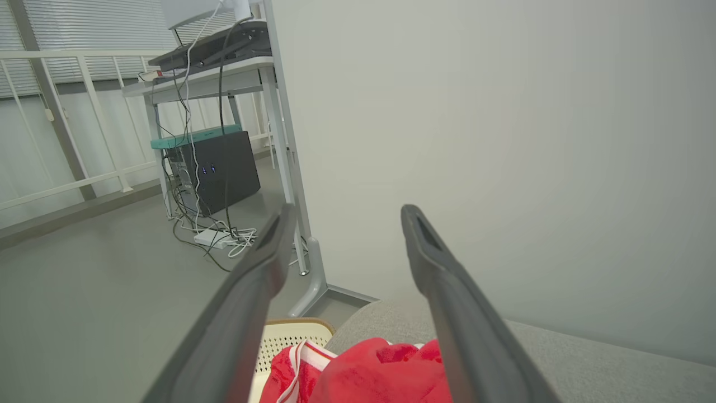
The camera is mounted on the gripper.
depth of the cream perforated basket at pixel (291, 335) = 497 millimeters
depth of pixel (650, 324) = 475 millimeters
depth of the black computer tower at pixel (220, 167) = 1689 millimeters
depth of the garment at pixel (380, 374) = 165 millimeters
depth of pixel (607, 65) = 393 millimeters
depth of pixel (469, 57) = 481 millimeters
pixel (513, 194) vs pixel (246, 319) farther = pixel (513, 194)
